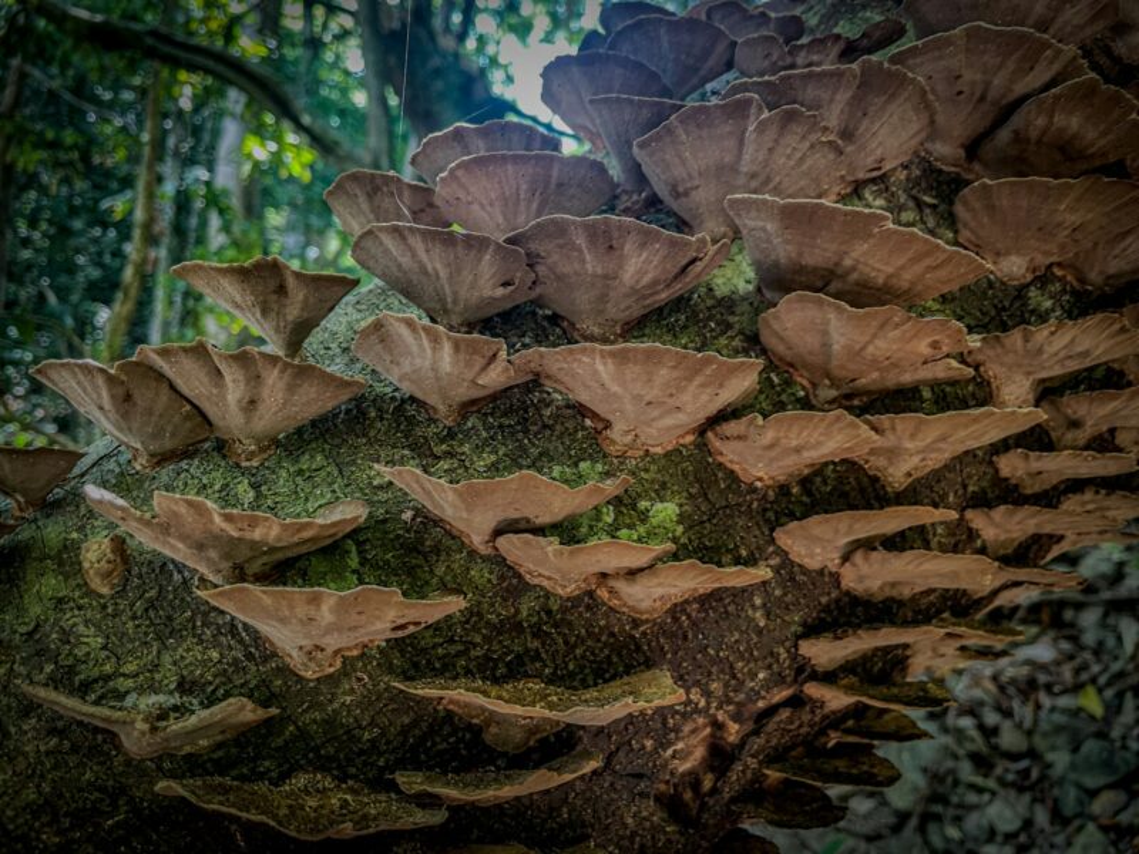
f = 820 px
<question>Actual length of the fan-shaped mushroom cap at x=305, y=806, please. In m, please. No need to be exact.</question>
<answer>0.10 m</answer>
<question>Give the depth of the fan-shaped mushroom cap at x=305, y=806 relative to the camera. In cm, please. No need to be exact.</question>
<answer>28 cm</answer>
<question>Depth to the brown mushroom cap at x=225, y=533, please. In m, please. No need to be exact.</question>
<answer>0.27 m</answer>
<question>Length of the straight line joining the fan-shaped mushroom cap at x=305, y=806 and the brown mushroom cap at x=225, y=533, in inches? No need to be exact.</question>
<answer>4 in</answer>
